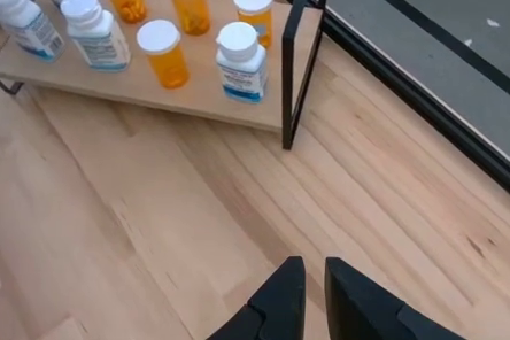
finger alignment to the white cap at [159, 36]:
Left by 14.4 centimeters, then up by 8.6 centimeters.
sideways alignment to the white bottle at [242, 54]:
Left by 5.0 centimeters.
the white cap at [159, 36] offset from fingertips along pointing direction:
34.7 centimeters.
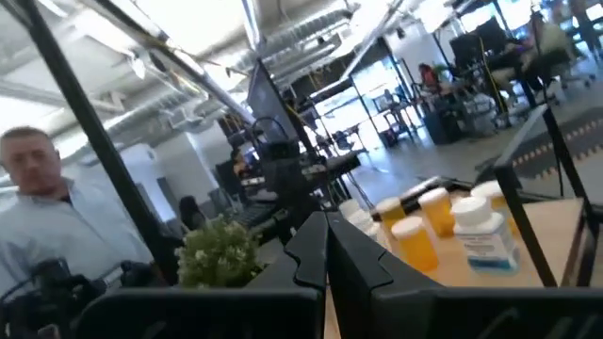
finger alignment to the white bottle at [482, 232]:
Right by 19.1 centimeters, then down by 12.4 centimeters.
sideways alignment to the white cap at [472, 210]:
Right by 18.1 centimeters.
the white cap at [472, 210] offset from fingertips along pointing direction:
20.4 centimeters.
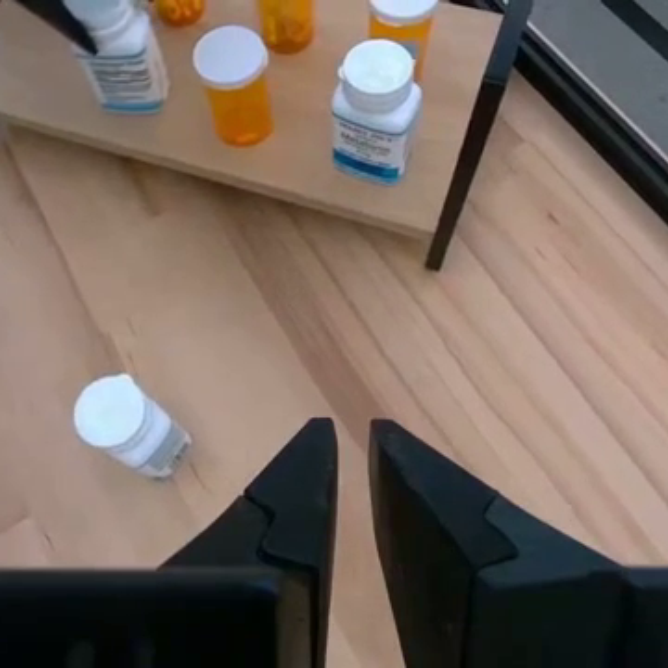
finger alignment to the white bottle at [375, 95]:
Right by 3.1 centimeters, then up by 6.3 centimeters.
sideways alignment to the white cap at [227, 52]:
Left by 5.5 centimeters.
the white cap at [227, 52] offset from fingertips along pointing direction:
31.0 centimeters.
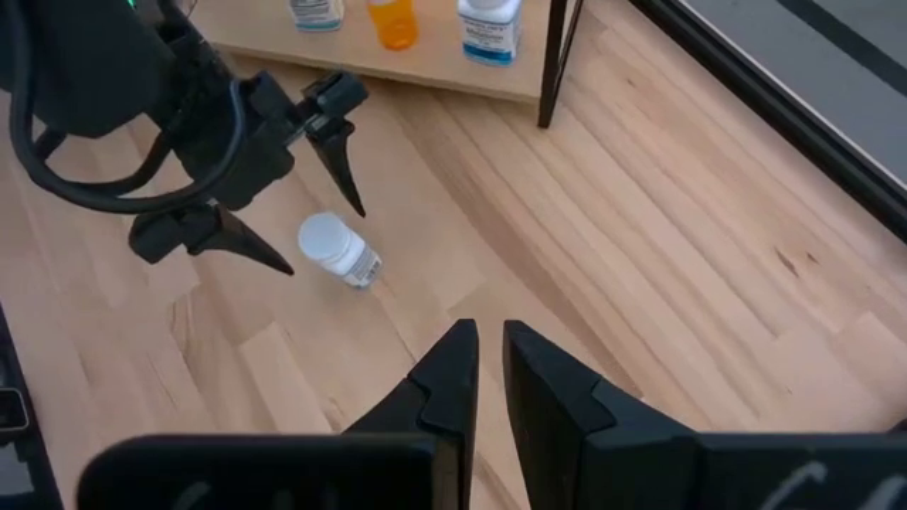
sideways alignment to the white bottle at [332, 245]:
Left by 10.1 centimeters.
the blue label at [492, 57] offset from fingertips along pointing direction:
35.8 centimeters.
